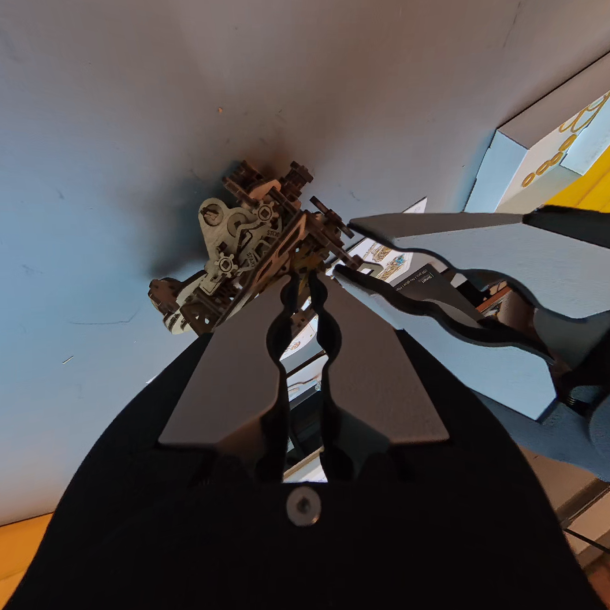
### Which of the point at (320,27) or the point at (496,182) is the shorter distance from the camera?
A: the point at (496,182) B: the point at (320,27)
B

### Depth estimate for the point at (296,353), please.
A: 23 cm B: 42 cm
B

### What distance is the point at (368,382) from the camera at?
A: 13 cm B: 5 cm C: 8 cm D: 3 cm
C

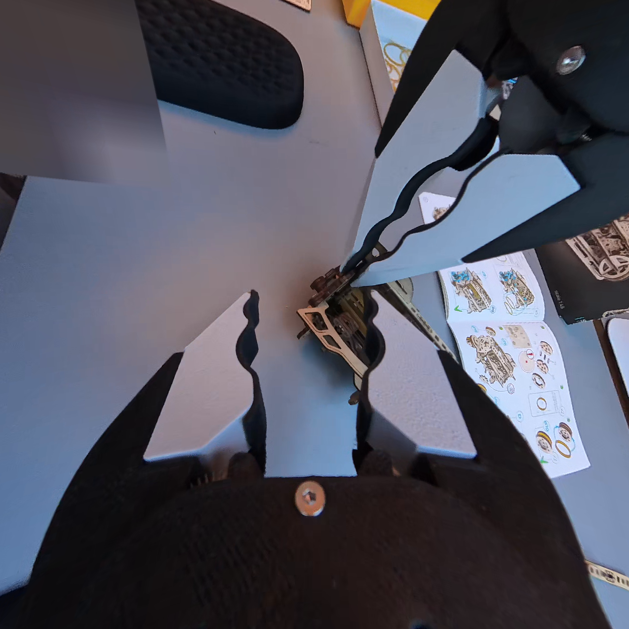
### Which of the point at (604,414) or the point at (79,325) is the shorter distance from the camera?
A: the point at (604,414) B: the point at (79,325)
B

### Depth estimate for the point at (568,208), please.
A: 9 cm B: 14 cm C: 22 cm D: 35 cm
A

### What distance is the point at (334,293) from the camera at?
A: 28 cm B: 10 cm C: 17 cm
C

